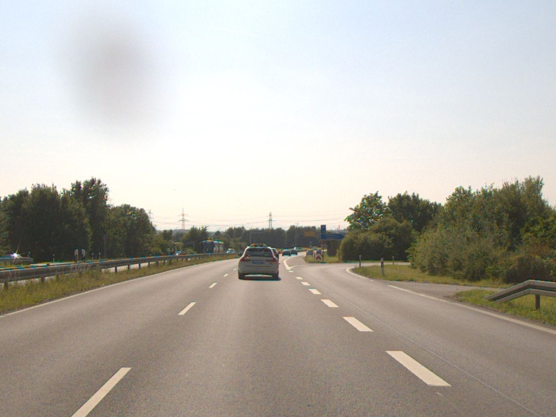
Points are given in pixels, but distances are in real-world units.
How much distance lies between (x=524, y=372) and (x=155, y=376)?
14.8ft

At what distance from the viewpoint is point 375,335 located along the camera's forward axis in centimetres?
1461

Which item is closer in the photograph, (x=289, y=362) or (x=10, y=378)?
(x=10, y=378)

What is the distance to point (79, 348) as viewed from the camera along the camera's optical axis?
484 inches

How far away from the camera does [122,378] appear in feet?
31.6

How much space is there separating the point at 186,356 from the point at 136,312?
7493 millimetres

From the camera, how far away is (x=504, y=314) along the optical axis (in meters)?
19.6

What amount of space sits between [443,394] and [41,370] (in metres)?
4.77

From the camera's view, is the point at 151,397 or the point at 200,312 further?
the point at 200,312

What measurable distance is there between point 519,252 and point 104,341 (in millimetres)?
37890

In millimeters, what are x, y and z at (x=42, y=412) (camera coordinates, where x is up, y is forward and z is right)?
(-1760, 7567, -2131)

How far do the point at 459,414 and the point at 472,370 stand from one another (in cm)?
284

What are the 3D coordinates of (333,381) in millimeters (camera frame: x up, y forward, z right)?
(-1892, 9647, 642)

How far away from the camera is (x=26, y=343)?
12.8 metres

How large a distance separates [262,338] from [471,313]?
7.71 meters

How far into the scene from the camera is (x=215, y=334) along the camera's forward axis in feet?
47.5

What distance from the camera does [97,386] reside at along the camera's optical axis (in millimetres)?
9008

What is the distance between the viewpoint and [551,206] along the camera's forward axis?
58.9m

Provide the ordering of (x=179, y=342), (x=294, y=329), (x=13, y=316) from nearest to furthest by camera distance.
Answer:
(x=179, y=342) < (x=294, y=329) < (x=13, y=316)

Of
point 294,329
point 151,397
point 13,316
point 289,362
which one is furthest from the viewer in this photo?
point 13,316

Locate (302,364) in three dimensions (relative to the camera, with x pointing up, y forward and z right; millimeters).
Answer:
(-1933, 10943, 316)

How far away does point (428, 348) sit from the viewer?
42.1 feet

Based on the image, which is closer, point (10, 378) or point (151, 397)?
point (151, 397)
